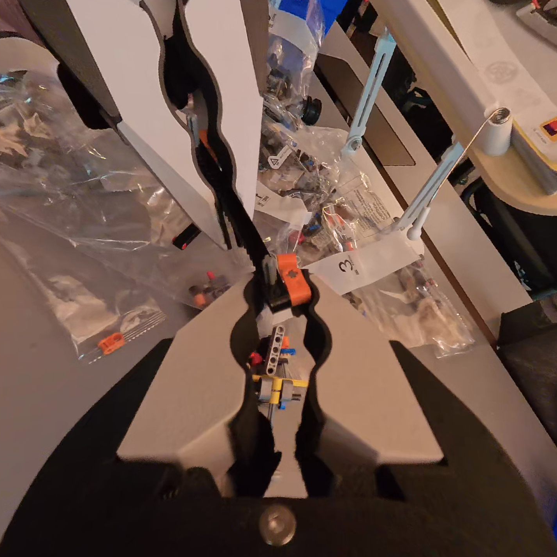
Q1. If I drew a straight line from the small coloured sticker located at column 554, row 129 to the numbered label located at column 360, row 267, how long would it be?
(A) 37.7 cm
(B) 17.7 cm
A1. (B) 17.7 cm

Q2. Work out how far the numbered label located at column 360, row 267 is from the camera's viewpoint.
(A) 71.1 cm
(B) 33.8 cm
(C) 16.1 cm
A2. (B) 33.8 cm

Q3. Which one is deeper in the image, point column 321, row 215 or the small coloured sticker located at column 554, row 129?
(A) the small coloured sticker located at column 554, row 129
(B) point column 321, row 215
A3. (B) point column 321, row 215

Q4. What's the camera depth reading for point column 62, row 357?
(A) 19.6 cm
(B) 34.8 cm
A4. (A) 19.6 cm

